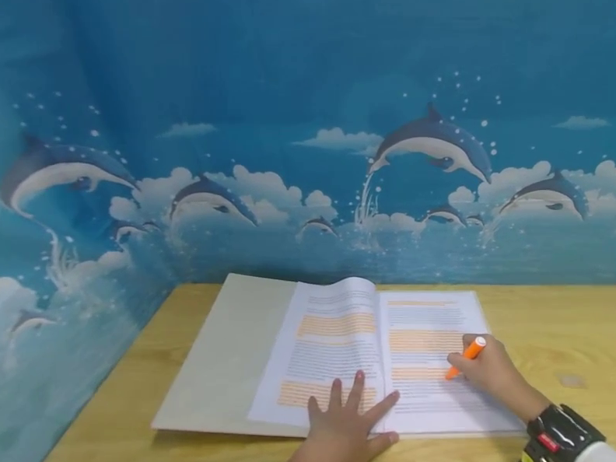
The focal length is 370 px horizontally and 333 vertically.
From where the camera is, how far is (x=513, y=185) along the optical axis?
1.831ft

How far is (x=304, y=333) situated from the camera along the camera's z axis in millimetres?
653

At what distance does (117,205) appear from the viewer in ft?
2.273

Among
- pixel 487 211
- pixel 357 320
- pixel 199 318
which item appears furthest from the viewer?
pixel 199 318

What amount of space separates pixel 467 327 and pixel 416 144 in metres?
0.390

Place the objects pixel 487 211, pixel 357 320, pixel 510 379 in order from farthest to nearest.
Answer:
pixel 357 320 → pixel 487 211 → pixel 510 379

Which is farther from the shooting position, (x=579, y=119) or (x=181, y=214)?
(x=181, y=214)

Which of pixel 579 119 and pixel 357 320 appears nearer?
pixel 579 119

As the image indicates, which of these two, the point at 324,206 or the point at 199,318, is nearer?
the point at 324,206

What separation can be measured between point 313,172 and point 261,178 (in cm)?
8.9

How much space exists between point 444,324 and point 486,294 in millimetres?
131

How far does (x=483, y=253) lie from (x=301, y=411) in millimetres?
436

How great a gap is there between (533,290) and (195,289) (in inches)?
27.82

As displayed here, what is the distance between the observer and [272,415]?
1.781 feet

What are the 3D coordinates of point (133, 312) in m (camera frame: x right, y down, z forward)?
(-0.302, 0.160, 0.732)

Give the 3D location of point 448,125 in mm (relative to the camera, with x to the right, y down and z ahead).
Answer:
(203, -171, 508)

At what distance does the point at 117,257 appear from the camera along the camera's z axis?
661 mm

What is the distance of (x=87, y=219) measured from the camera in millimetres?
646

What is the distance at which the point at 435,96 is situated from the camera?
48.6cm

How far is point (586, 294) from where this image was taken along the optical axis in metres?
0.681

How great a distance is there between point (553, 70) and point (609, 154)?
18.7 centimetres

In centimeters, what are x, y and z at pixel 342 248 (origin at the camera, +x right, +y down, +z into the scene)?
(6.6, 3.7, 70.9)

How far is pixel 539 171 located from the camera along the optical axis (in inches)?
20.99
